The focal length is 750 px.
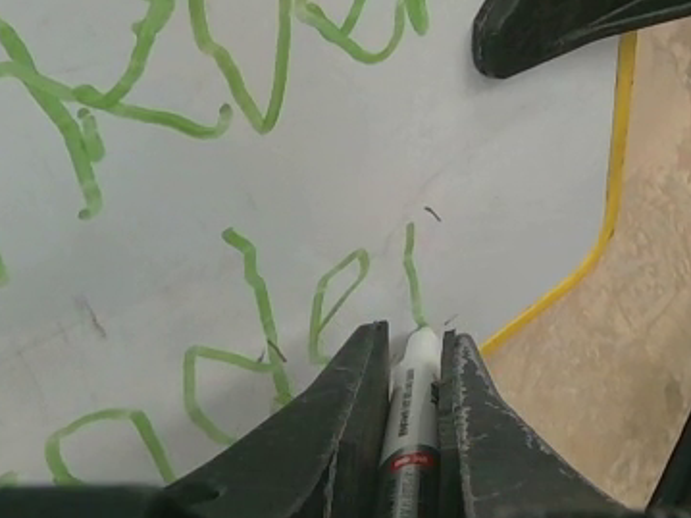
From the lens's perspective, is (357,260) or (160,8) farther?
(357,260)

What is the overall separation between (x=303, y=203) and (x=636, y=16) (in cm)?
8.3

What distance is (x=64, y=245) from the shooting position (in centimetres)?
12.2

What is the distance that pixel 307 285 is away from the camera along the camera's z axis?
158 millimetres

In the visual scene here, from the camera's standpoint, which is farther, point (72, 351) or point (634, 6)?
point (634, 6)

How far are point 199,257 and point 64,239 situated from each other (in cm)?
2.4

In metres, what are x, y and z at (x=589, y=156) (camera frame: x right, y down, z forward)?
(0.065, -0.027, 0.194)

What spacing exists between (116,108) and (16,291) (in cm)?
3.2

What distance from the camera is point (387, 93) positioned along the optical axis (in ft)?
0.47

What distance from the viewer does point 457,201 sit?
6.79 inches

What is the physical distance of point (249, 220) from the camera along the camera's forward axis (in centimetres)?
14.1

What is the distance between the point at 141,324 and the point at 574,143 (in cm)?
11.3

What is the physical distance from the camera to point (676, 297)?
1.419 feet

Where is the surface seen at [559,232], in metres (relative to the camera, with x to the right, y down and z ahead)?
(0.060, -0.007, 0.204)

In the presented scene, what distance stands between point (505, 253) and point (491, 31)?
2.75 inches

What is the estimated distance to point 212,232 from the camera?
13.7 centimetres

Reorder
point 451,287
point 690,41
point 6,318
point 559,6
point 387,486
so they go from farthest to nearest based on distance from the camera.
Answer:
point 690,41
point 451,287
point 559,6
point 6,318
point 387,486

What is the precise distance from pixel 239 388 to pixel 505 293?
0.08 metres

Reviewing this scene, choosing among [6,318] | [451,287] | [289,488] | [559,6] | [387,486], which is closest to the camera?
[289,488]

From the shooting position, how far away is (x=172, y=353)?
147mm

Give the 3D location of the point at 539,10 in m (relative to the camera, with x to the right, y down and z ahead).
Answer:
(0.038, -0.049, 0.141)

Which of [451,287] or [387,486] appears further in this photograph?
[451,287]

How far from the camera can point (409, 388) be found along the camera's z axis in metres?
0.13
